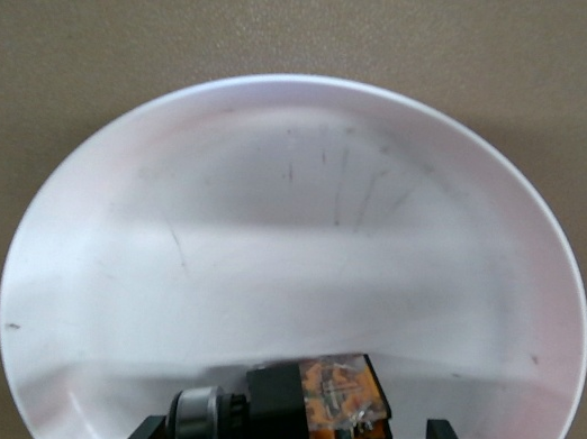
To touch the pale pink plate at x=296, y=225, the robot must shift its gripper zero centimetres to the left, eight centimetres up and two centimetres back.
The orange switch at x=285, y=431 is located four centimetres from the end effector's fingertips.
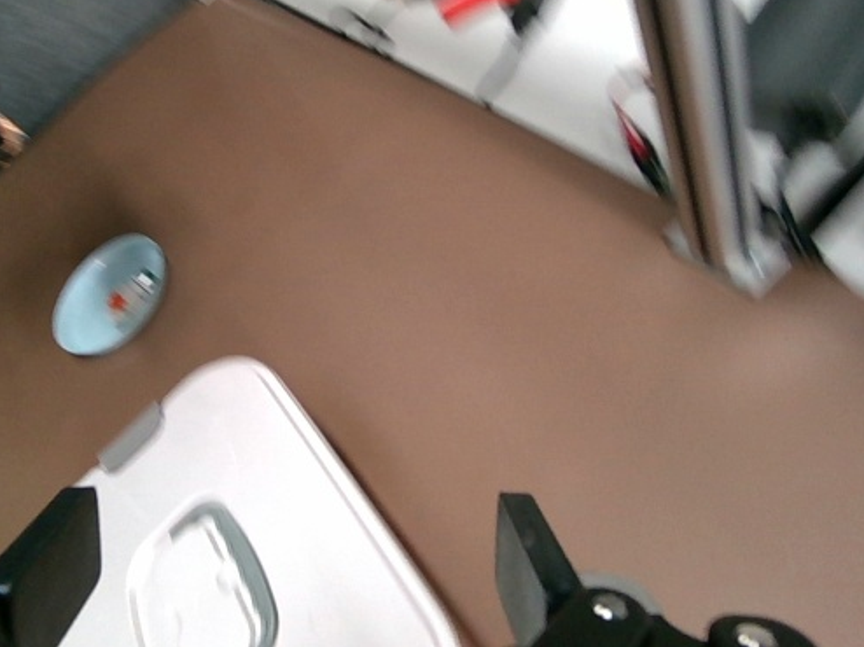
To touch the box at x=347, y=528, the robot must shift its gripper one centimetre to the right, thirteen centimetres down and twenty-three centimetres forward.
